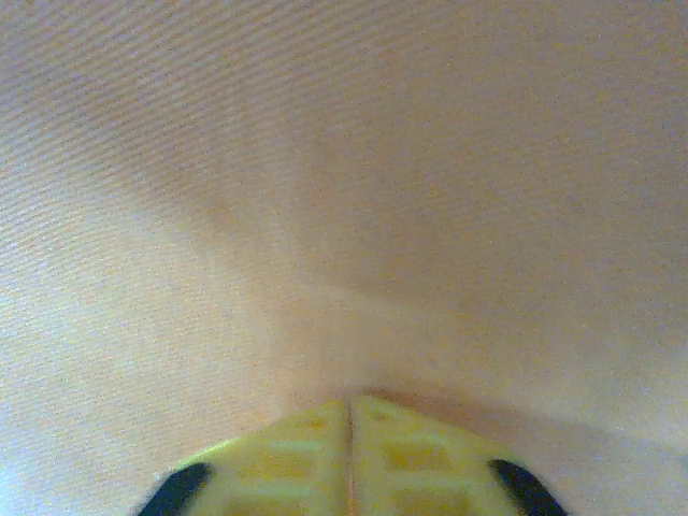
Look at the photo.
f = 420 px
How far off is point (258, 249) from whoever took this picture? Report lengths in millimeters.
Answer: About 90 millimeters from the camera.
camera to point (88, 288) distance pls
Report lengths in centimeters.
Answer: Approximately 10.2 centimeters.
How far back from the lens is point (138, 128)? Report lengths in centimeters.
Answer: Around 7.9 centimeters.
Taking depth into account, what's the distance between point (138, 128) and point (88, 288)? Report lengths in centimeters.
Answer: That's roughly 4.6 centimeters.
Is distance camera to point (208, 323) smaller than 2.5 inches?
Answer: No
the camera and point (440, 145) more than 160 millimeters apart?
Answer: No
